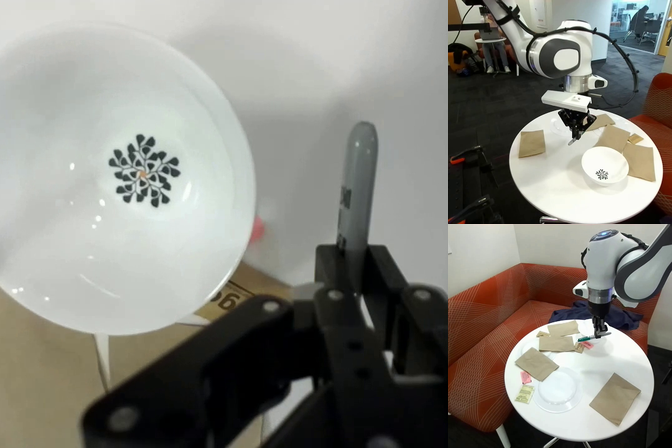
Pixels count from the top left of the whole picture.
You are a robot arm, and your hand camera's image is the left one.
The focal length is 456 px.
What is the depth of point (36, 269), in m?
0.239
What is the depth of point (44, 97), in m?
0.228
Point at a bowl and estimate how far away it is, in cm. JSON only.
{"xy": [71, 249], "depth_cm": 25.7}
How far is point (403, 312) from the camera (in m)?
0.124
